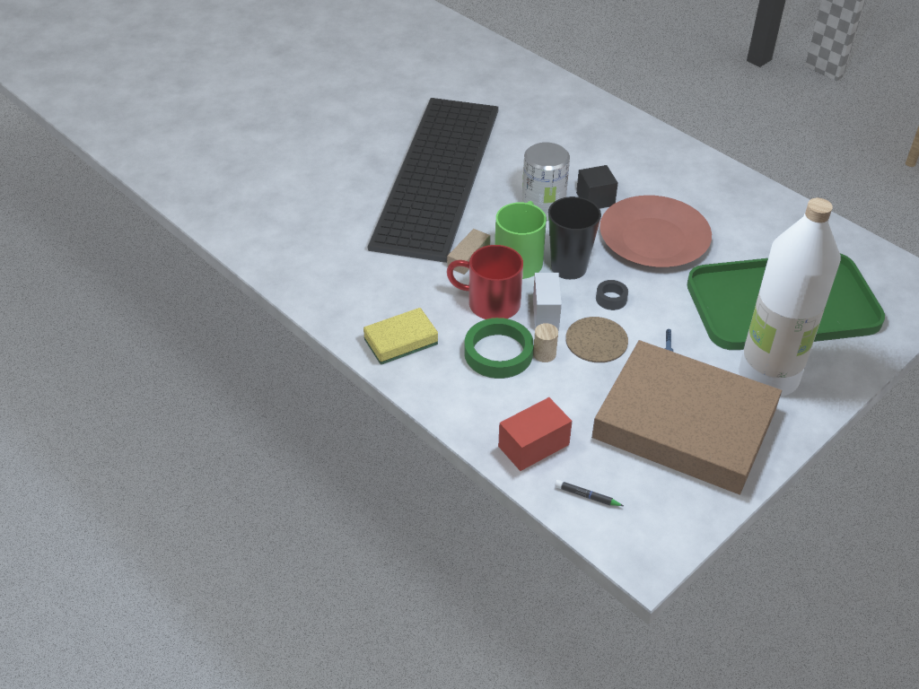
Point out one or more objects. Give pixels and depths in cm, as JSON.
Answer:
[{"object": "cup", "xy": [572, 242], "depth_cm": 169.5}, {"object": "pen", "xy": [586, 493], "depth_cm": 145.9}]

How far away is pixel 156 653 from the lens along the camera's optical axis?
2071 millimetres

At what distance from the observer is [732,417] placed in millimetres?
1509

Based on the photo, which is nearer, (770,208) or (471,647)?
(770,208)

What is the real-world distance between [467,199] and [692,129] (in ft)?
5.11

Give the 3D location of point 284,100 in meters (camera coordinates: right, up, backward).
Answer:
(-0.328, 0.458, -2.103)

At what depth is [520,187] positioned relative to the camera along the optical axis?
75.80 inches

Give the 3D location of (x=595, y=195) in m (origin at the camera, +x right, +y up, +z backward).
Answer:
(0.226, 0.248, -1.859)

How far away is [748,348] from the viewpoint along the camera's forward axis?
5.168 feet

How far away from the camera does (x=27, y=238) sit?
9.481 ft

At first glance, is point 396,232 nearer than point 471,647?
Yes

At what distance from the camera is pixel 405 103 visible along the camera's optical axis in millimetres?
2100

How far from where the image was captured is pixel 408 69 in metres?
2.18

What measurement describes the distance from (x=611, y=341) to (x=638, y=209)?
31.0 centimetres

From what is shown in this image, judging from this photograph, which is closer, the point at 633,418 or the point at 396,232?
the point at 633,418

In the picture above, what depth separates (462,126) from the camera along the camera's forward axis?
79.63 inches

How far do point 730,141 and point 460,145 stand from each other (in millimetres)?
1465

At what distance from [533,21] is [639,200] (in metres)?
1.97
